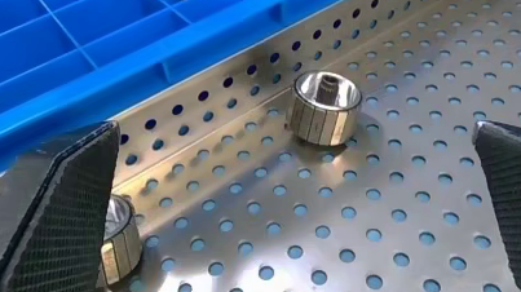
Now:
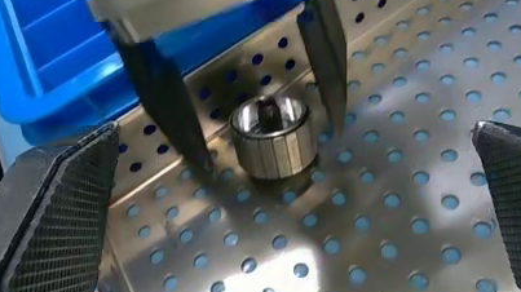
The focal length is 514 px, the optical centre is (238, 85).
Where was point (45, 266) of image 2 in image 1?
on the gripper
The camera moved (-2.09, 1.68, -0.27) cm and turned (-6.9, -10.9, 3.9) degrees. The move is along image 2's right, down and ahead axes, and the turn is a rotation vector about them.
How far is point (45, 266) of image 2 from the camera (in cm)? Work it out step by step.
In image 1: it moves with the camera, so can't triangulate
Estimated depth ≈ 6.7 cm
